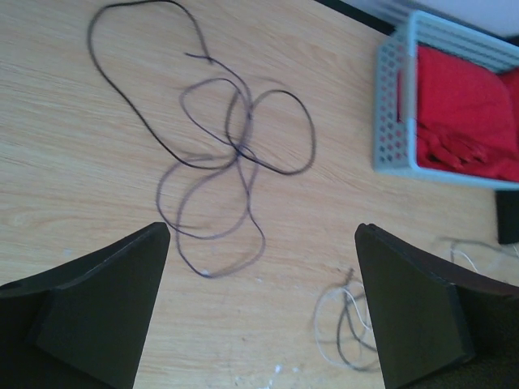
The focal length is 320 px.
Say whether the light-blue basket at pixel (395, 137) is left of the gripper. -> no
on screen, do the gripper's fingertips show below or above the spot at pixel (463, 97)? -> below
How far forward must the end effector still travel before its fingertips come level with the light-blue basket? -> 24.2 cm
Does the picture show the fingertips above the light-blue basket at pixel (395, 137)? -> no
